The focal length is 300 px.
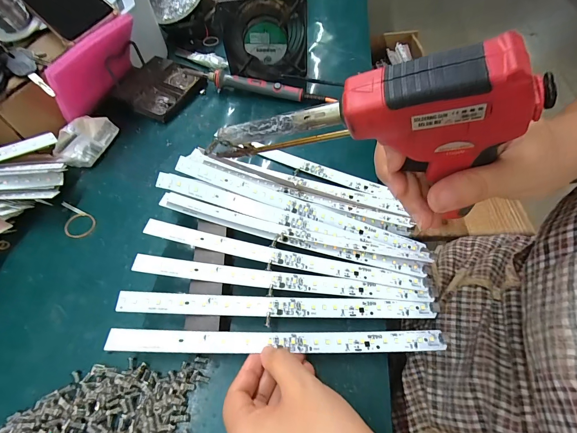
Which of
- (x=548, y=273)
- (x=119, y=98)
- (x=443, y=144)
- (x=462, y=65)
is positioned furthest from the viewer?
(x=119, y=98)

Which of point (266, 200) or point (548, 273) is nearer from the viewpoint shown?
point (548, 273)

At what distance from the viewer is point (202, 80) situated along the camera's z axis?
488 mm

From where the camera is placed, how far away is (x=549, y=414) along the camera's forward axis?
0.640 feet

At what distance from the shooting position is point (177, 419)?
0.25 metres

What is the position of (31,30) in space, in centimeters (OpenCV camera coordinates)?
(-34.8, -25.2, 41.2)

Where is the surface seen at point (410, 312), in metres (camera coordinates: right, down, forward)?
(0.111, 0.088, 0.278)

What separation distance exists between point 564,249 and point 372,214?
6.19 inches

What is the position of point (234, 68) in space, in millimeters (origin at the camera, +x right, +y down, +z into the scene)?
(-83, -227, 466)

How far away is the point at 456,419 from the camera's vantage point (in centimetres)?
26.6

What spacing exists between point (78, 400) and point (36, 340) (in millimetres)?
82

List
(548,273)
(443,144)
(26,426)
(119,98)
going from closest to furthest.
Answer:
(443,144), (548,273), (26,426), (119,98)

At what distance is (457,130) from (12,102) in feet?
1.58

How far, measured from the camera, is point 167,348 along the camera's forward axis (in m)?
0.25

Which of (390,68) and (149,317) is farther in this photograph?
(149,317)

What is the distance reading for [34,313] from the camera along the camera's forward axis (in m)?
0.30

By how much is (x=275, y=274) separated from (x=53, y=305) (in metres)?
0.23

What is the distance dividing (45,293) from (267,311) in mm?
233

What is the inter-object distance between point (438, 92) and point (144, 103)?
1.443ft

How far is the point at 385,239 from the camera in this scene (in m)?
0.32

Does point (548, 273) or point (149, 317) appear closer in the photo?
point (548, 273)

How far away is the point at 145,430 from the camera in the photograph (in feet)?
0.78

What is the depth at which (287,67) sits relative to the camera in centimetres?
47.4
